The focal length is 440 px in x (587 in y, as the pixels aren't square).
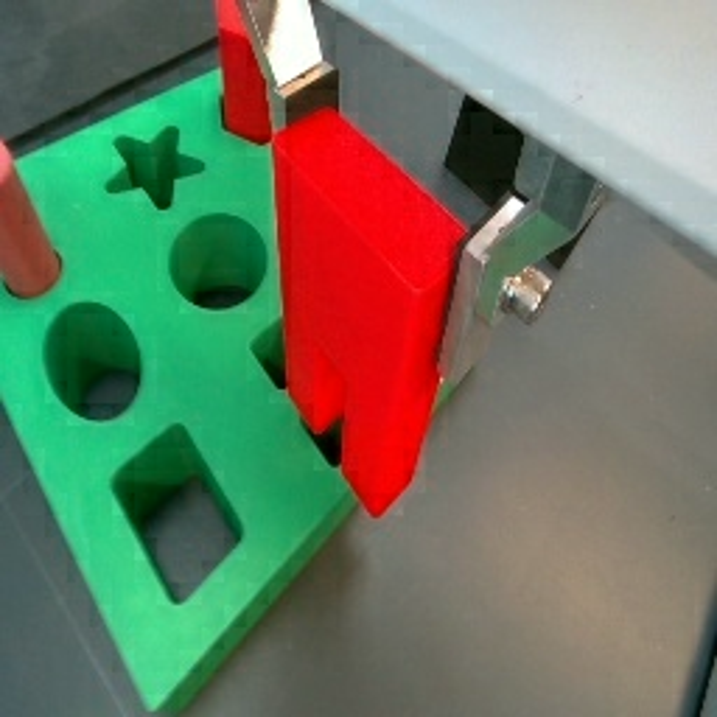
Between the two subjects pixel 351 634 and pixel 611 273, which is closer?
pixel 351 634

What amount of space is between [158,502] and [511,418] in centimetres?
21.7

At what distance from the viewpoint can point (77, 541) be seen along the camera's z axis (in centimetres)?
17.6

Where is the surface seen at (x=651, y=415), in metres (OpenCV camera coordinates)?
(0.213, 0.029, 0.307)

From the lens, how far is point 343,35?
0.445 m

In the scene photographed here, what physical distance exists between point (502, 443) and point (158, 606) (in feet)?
0.679

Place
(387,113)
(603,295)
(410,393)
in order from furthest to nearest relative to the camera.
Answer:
1. (387,113)
2. (603,295)
3. (410,393)

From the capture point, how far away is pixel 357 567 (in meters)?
0.235

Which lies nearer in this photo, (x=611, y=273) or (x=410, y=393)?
(x=410, y=393)

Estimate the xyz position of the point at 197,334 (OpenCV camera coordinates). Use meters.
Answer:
(-0.077, -0.010, 0.222)

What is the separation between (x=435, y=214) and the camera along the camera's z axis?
0.118 meters

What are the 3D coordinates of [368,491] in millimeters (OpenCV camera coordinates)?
(7, 38, 172)

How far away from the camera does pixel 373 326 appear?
0.125m

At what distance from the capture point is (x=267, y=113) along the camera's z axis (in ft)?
0.895

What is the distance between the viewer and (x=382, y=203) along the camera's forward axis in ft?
0.398

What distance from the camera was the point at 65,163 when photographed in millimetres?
254

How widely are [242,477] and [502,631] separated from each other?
0.152 meters

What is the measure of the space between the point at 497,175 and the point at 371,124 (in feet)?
0.383

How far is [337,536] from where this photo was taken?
0.787 feet

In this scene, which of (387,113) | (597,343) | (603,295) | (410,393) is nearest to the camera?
(410,393)

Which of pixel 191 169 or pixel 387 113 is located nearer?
pixel 191 169

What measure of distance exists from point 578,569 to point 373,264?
0.218 metres

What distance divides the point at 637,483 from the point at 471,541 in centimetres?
12.3
